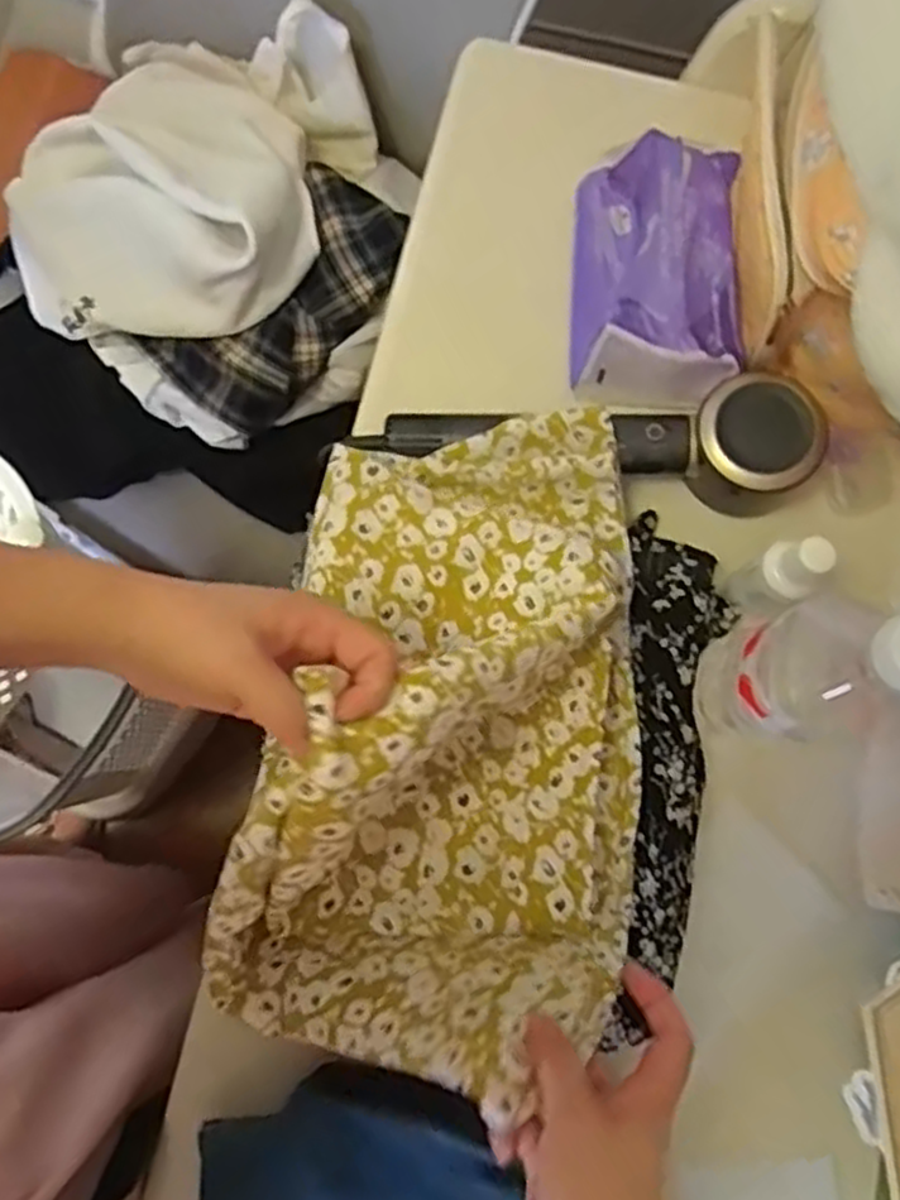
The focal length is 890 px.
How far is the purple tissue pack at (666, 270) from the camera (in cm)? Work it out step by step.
Endpoints: (655, 131), (655, 409)
True span ~ 17.8 cm
Span in the image = 409 - 131 = 278 px
Distance = focal length * true span / span in the image = 890 * 17.8 / 278 = 57.0 cm
